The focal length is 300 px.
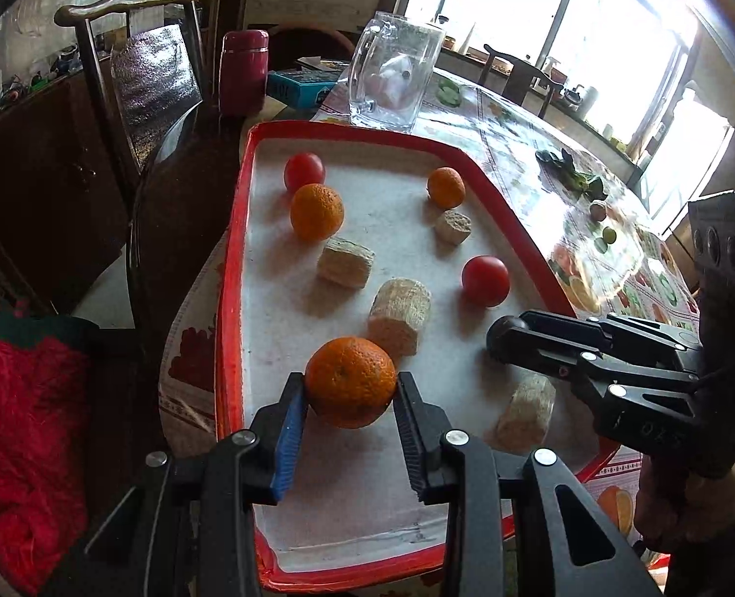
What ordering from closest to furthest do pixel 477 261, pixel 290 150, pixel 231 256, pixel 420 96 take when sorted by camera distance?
pixel 231 256 → pixel 477 261 → pixel 290 150 → pixel 420 96

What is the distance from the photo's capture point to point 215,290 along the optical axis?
0.155 metres

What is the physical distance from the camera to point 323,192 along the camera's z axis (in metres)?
0.166

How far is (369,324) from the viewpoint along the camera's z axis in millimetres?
145

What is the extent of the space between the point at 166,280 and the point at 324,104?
29.4cm

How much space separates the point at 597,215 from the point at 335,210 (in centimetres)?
44.8

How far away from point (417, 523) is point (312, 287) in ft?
0.433

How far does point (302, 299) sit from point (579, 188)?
0.521m

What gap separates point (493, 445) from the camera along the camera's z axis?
0.440 feet

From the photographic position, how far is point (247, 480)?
0.203ft

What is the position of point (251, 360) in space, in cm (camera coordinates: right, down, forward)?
(-5.4, 2.9, 13.1)

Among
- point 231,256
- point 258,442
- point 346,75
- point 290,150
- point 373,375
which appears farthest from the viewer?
point 346,75

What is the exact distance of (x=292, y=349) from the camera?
14.0cm

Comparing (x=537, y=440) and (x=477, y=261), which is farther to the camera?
(x=477, y=261)

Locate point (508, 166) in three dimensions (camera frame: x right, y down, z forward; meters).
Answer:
(0.204, -0.188, 0.369)

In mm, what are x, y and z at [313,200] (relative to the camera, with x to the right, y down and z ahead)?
(-30, -56, 163)

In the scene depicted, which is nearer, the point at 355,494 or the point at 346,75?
the point at 355,494

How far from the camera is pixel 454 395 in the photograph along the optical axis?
0.482ft

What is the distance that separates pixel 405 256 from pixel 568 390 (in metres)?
0.147

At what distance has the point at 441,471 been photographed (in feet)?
0.227

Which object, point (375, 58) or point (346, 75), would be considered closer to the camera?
point (375, 58)

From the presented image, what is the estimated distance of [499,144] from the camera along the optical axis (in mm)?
407

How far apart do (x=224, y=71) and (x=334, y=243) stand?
357mm
